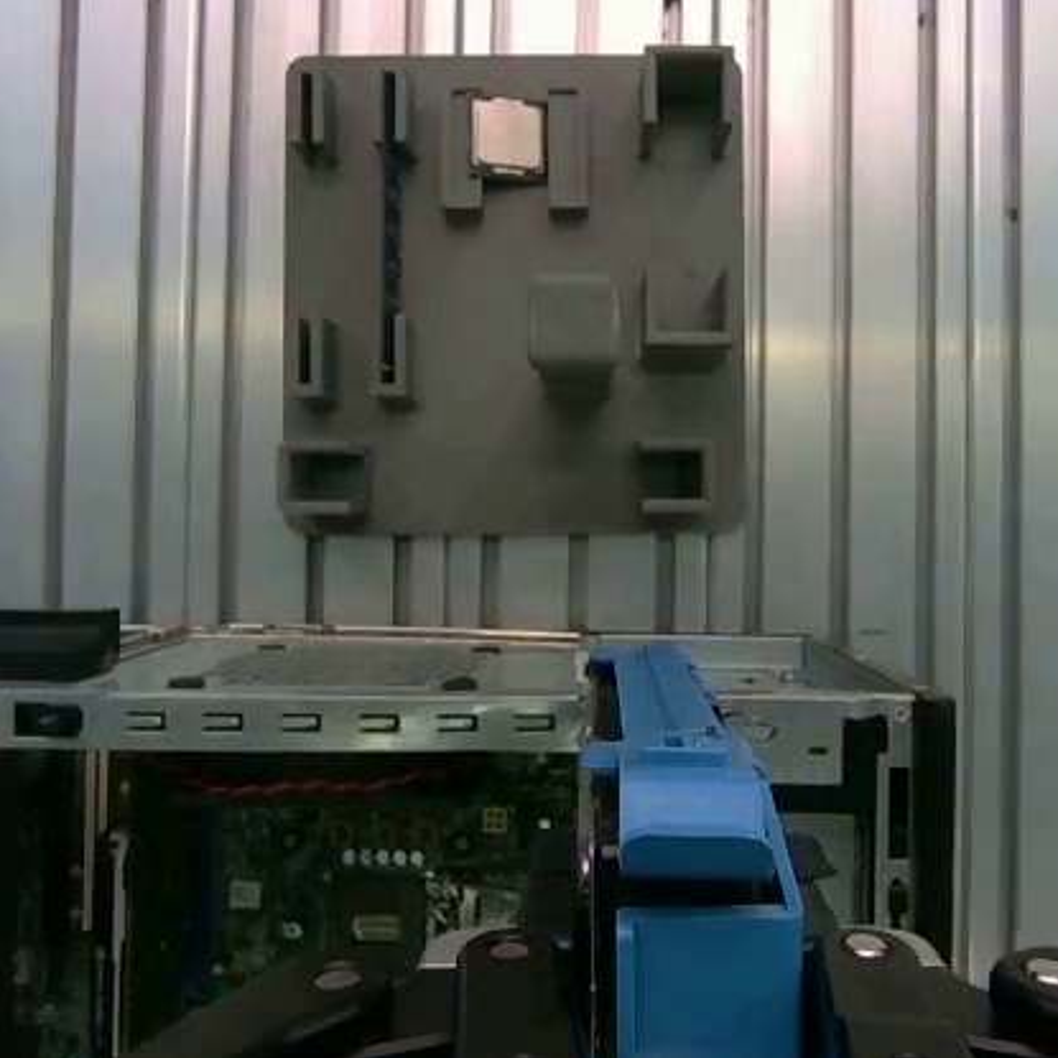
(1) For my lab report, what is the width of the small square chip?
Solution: 1.2 inches.
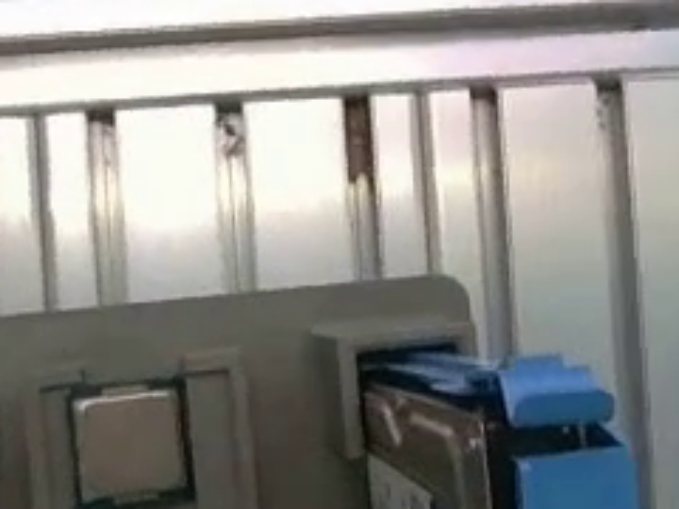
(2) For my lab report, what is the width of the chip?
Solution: 1.3 inches.
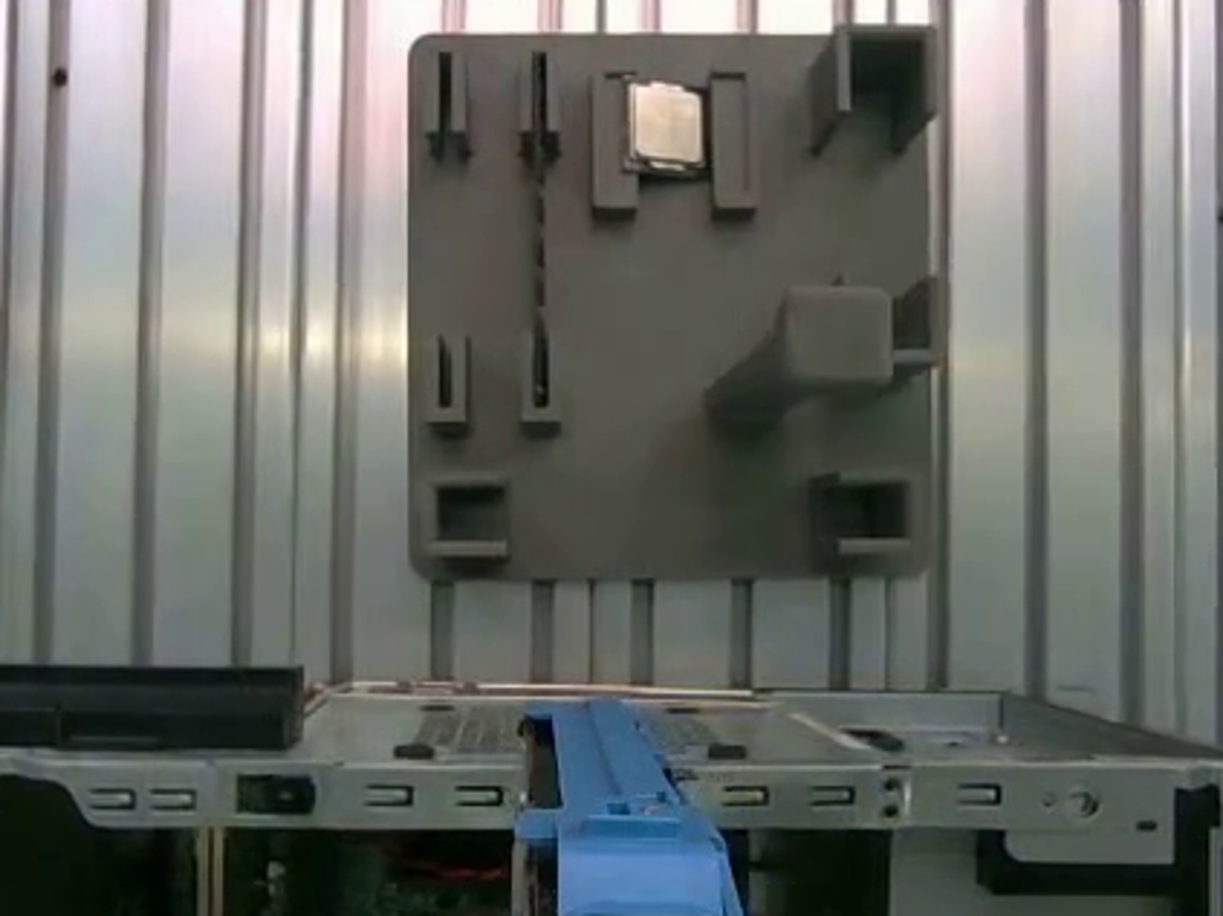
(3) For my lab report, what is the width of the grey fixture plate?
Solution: 8.0 inches.
